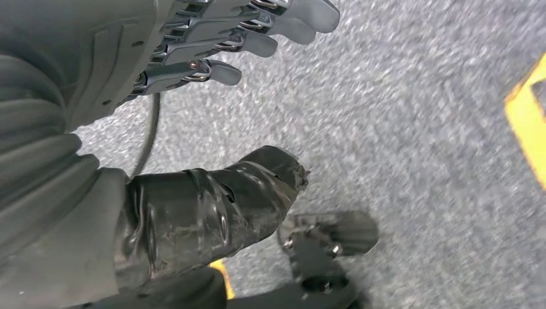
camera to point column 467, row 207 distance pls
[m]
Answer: Seen from the camera, point column 467, row 207 lies at a depth of 0.326 m.
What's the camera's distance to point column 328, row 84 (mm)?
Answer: The distance between the lens and point column 328, row 84 is 387 mm.
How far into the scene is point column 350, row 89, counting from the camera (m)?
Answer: Point column 350, row 89 is at a depth of 0.375 m.
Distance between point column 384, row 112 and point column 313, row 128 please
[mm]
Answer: The actual distance between point column 384, row 112 and point column 313, row 128 is close to 96 mm.
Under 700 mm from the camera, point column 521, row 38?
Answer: Yes.
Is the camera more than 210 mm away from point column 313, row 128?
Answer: Yes.
